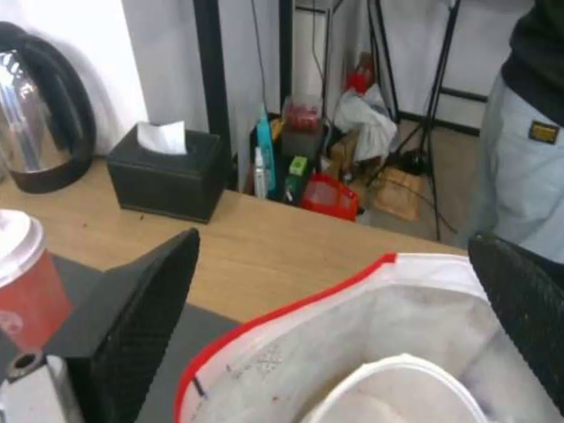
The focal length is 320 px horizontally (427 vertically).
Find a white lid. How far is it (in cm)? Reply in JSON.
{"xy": [16, 245], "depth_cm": 35.1}
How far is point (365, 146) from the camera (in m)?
1.964
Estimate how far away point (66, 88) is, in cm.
65.1
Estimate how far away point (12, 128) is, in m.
0.658
